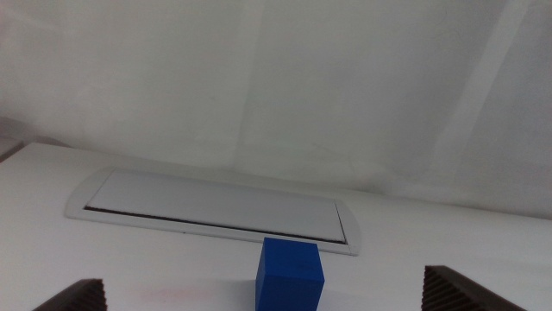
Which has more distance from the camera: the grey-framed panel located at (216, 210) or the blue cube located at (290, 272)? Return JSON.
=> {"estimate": "grey-framed panel"}
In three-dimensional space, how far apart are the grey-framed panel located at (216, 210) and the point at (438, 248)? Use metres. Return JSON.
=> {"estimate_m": 0.280}
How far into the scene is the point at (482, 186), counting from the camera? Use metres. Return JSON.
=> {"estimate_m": 0.605}
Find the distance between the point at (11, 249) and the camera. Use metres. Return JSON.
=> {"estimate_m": 0.353}
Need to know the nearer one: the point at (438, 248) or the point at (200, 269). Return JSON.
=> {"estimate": "point at (200, 269)"}
